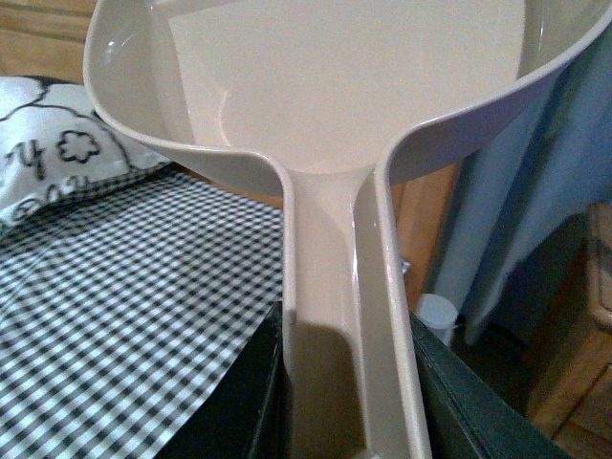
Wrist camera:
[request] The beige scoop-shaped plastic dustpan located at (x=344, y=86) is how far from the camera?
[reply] That's 19 centimetres.
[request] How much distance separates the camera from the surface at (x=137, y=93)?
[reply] Its depth is about 20 centimetres.
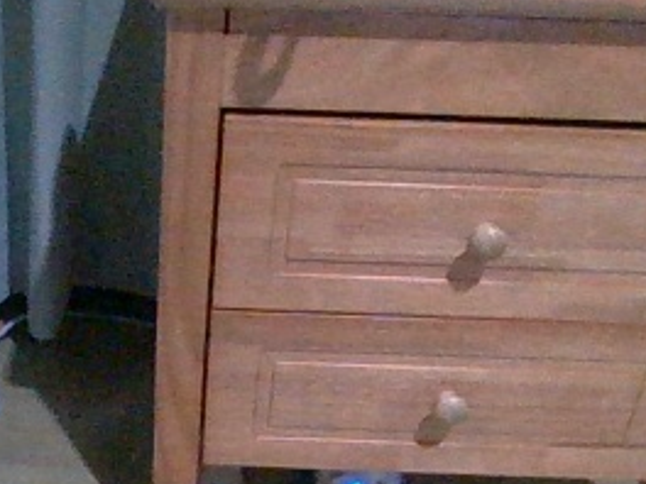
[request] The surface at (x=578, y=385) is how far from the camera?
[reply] That's 78 centimetres.
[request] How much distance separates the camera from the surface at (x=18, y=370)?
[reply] Its depth is about 107 centimetres.
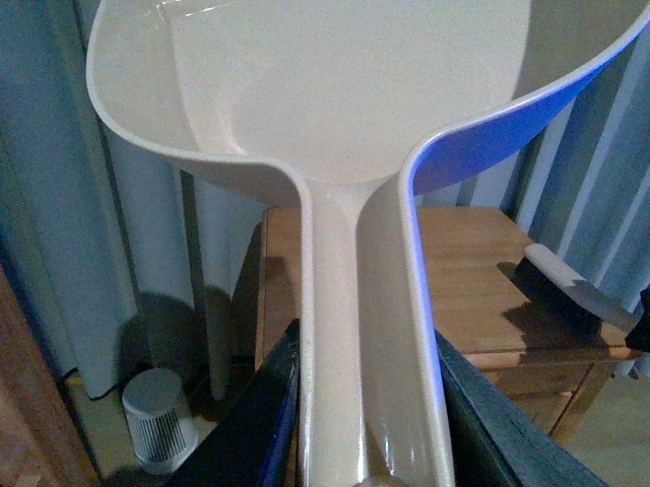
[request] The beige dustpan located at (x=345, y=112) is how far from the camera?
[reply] That's 19 centimetres.
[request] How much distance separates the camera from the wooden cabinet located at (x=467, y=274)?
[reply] Its depth is about 63 centimetres.
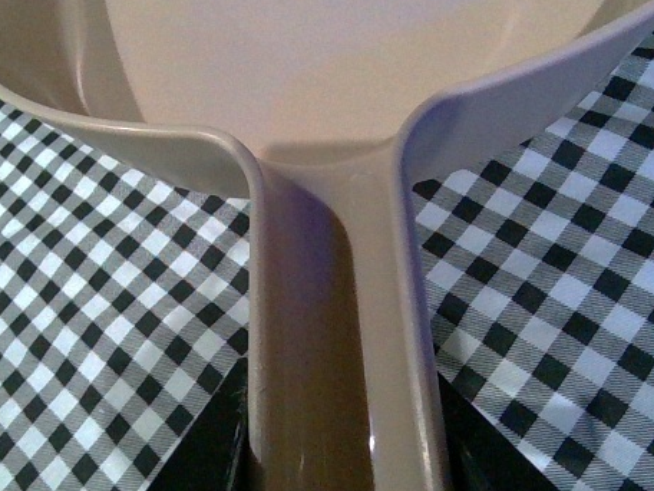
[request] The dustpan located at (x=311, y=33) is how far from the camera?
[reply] That's 19 centimetres.
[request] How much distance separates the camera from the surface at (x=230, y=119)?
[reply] Its depth is about 18 centimetres.
